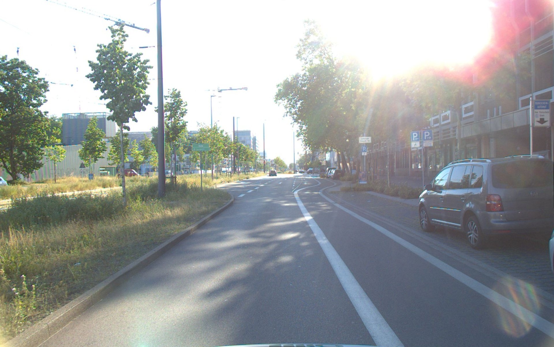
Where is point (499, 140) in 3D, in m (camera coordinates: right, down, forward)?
(14.34, -1.85, 30.59)

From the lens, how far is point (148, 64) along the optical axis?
15463mm

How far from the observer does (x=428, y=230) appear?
11635mm

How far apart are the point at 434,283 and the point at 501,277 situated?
3.95 ft

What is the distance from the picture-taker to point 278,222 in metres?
13.9

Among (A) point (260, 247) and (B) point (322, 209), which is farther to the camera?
(B) point (322, 209)

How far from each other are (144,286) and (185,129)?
20780 mm

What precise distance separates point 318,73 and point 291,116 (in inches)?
249

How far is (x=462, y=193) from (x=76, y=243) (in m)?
7.84

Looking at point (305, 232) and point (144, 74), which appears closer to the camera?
point (305, 232)

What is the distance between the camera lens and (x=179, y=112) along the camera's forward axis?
88.9 feet

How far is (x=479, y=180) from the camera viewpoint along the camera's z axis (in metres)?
9.15

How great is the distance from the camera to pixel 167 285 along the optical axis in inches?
247

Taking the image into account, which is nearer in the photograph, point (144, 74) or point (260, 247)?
point (260, 247)

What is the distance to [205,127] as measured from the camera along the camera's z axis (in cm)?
4407

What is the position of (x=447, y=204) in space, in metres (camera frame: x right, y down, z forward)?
(3.68, 0.72, 10.30)

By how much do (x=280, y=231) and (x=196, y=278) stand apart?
17.6 ft

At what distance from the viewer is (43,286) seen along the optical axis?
227 inches

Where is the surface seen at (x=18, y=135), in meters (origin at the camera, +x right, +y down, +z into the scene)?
(-34.04, -4.32, 60.26)

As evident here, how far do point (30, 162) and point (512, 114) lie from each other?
2404 inches

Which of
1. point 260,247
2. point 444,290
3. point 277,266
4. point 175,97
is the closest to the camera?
point 444,290

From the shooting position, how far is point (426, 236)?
35.2 feet

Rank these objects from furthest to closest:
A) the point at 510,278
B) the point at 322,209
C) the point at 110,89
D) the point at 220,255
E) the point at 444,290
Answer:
the point at 322,209, the point at 110,89, the point at 220,255, the point at 510,278, the point at 444,290
